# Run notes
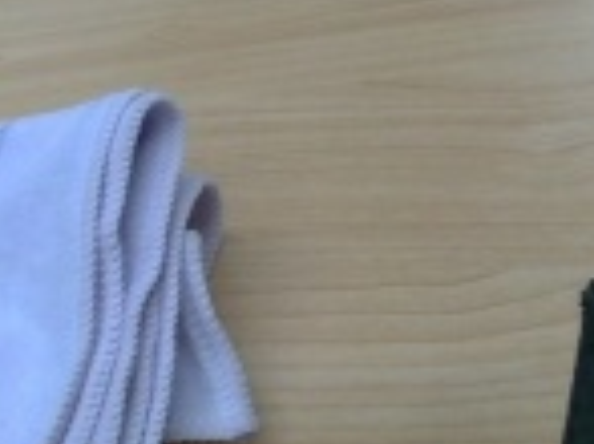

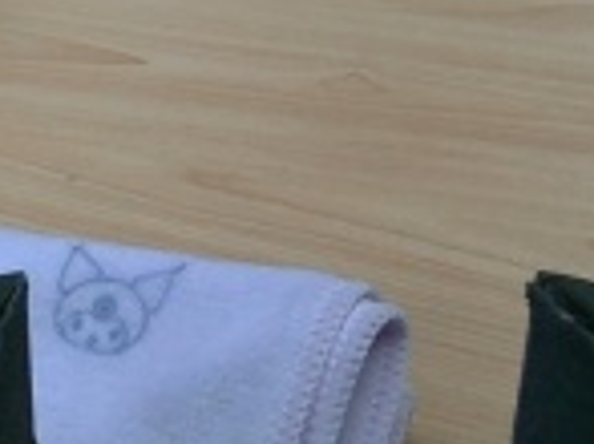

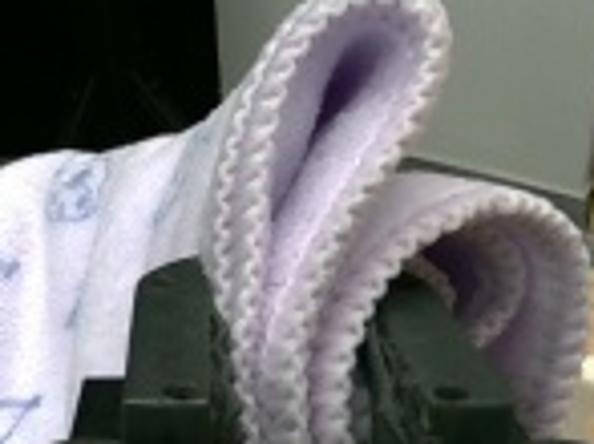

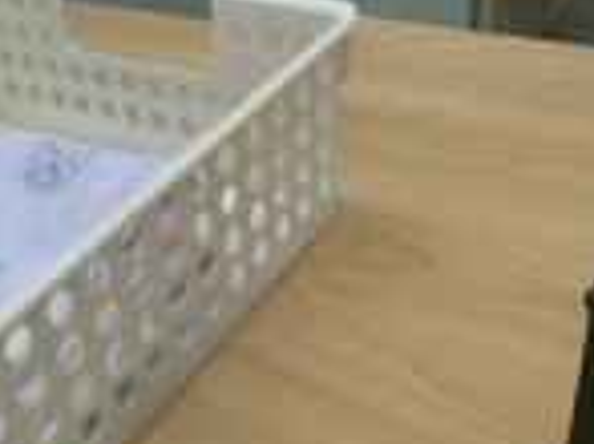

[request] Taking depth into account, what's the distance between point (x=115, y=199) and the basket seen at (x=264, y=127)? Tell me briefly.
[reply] Straight-line distance, point (x=115, y=199) to the basket seen at (x=264, y=127): 0.060 meters.
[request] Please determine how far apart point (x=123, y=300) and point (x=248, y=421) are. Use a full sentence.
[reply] A straight line from point (x=123, y=300) to point (x=248, y=421) would be 0.063 meters long.
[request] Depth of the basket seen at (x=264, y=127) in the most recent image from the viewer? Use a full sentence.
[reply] Seen from the camera, the basket seen at (x=264, y=127) in the most recent image lies at a depth of 0.270 meters.
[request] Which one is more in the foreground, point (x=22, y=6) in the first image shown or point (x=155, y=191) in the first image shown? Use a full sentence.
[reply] Between point (x=22, y=6) in the first image shown and point (x=155, y=191) in the first image shown, the lens is nearest to point (x=155, y=191) in the first image shown.
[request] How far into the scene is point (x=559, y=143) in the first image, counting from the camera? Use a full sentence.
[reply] Along the camera's viewing axis, point (x=559, y=143) in the first image is 0.254 meters out.
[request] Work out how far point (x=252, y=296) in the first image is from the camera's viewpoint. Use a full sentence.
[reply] The camera depth at point (x=252, y=296) in the first image is 0.223 meters.
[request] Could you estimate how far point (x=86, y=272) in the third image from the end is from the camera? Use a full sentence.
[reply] The range from the camera to point (x=86, y=272) in the third image from the end is 0.187 meters.
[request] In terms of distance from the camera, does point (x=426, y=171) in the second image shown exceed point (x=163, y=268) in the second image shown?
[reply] yes
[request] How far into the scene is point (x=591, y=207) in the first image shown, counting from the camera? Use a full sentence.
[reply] The range from the camera to point (x=591, y=207) in the first image shown is 0.231 meters.
